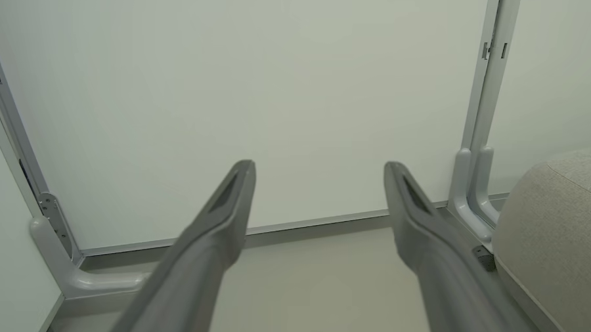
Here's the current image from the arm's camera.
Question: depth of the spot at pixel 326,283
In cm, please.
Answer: Looks like 74.5 centimetres.

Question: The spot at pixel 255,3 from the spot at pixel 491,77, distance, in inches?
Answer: About 22.2 inches, straight-line.

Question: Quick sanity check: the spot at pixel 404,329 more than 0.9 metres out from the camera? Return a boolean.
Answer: False

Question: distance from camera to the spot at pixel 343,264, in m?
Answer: The spot at pixel 343,264 sits about 0.792 metres away.

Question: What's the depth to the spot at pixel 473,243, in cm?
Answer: I'd estimate 76.9 centimetres.

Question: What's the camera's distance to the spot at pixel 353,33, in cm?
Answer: Somewhere near 63.4 centimetres.

